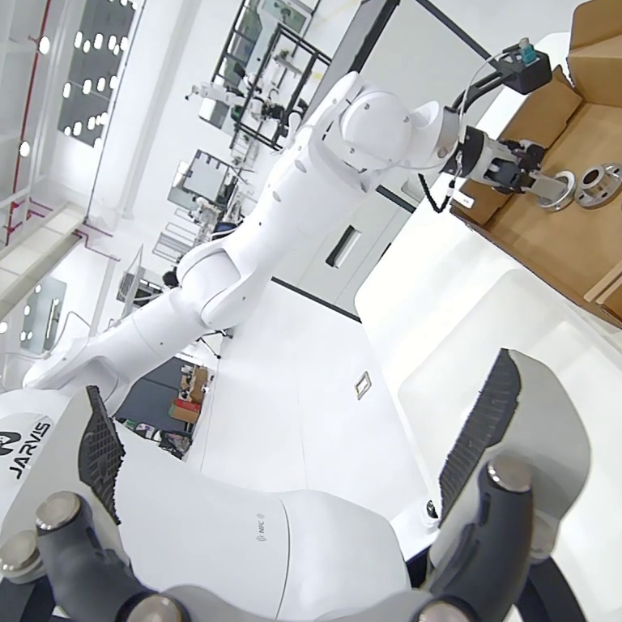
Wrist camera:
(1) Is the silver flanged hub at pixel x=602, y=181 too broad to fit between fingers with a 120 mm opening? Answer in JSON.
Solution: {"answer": false}
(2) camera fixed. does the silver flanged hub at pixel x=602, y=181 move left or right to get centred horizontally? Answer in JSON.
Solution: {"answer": "left"}
